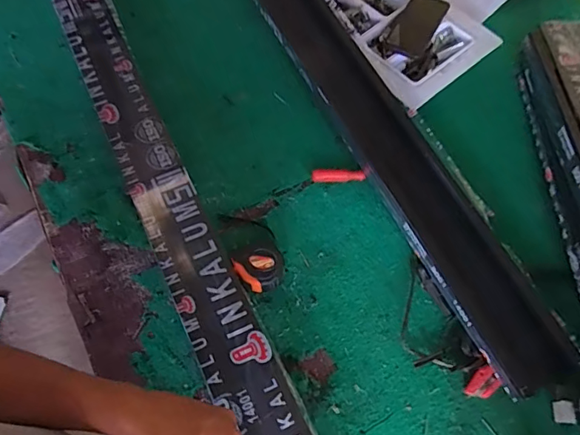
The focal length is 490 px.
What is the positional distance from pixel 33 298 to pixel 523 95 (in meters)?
1.317

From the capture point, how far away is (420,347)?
732 millimetres

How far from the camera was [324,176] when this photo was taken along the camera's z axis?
2.840ft

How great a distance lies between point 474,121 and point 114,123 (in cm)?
65.2

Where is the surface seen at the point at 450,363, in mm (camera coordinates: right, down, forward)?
(237, 219, 721)

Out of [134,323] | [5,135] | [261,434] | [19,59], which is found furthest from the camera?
[5,135]

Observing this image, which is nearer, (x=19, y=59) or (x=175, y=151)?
(x=175, y=151)

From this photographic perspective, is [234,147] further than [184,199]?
Yes

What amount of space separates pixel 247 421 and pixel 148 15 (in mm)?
868

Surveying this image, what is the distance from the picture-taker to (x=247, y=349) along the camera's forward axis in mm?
661

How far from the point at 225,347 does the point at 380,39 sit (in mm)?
681

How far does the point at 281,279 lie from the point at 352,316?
12.5 cm

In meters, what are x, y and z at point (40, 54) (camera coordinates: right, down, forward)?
(-0.486, -0.314, 0.947)

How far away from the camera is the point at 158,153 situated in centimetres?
81.7

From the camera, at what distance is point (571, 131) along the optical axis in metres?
0.820

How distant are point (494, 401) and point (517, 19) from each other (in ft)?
2.585

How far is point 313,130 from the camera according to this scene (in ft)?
3.017

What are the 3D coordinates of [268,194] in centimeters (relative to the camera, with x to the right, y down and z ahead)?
(-4.0, -3.8, 85.1)

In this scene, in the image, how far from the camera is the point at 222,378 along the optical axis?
2.094 feet

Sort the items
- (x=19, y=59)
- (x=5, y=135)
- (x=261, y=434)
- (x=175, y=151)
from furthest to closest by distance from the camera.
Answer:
(x=5, y=135)
(x=19, y=59)
(x=175, y=151)
(x=261, y=434)

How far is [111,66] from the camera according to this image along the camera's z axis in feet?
2.942

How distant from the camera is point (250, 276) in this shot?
74.1cm
